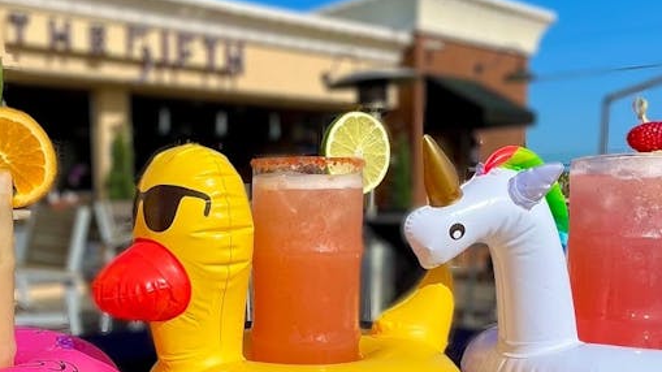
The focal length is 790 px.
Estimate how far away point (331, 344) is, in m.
0.540
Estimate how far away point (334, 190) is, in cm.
52.9
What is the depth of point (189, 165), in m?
0.507
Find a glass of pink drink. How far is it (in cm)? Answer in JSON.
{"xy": [307, 258], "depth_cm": 53.2}
